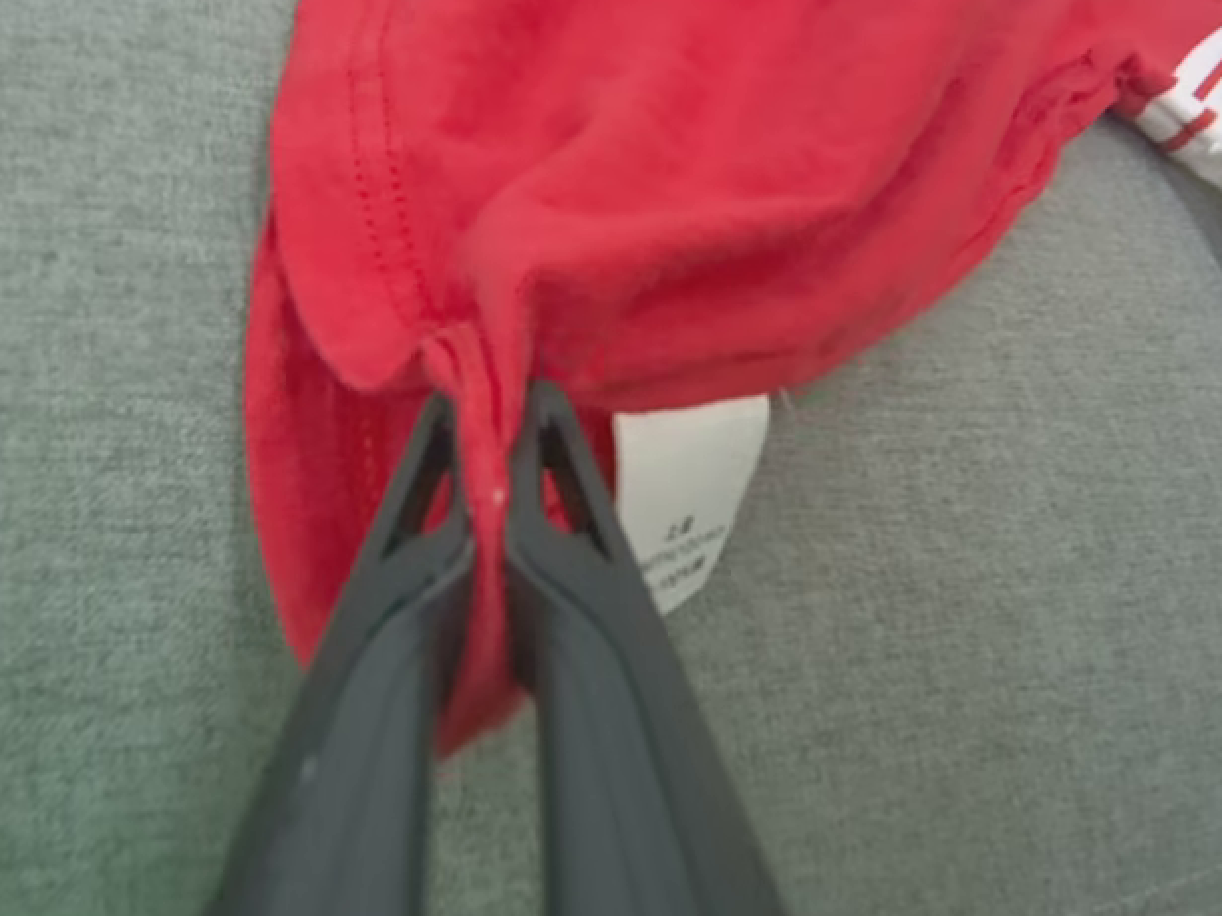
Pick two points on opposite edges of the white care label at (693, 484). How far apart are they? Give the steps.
Physical size ≈ 2.5 cm
Edges: (691, 410), (696, 592)
Size in the image = √((696 − 691)² + (592 − 410)²) = 182 px
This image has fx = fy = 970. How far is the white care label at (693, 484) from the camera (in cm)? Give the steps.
Depth = focal length × physical size ÷ size in the image = 970 × 2.5 ÷ 182 = 13.3 cm
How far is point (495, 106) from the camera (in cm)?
15.0
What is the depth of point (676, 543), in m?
0.12
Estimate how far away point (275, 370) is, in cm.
12.2
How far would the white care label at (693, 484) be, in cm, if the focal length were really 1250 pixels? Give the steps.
Depth = focal length × physical size ÷ size in the image = 1250 × 2.5 ÷ 182 = 17.2 cm
